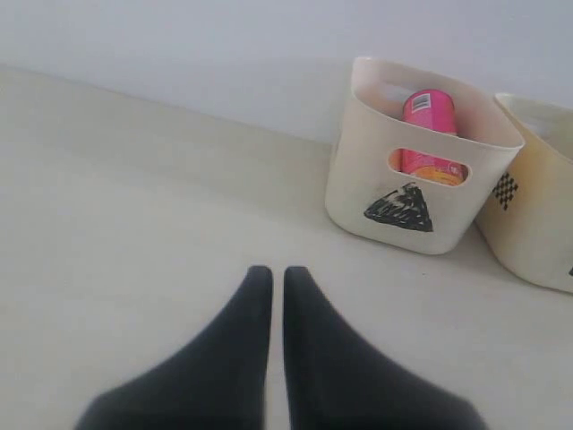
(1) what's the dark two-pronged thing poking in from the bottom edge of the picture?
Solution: it looks like the gripper's two fingers.
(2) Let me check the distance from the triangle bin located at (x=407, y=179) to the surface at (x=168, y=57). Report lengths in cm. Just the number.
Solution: 40
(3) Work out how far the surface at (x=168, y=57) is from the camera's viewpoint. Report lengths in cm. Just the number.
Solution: 64
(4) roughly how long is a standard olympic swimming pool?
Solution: an olympic swimming pool is 50 metres long.
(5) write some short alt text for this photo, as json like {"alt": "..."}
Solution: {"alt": "two cream bins side by side on a pale surface, seen from above a gripper"}
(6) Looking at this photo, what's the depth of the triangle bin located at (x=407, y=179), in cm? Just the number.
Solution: 44
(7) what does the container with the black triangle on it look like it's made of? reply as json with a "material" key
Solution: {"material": "plastic"}
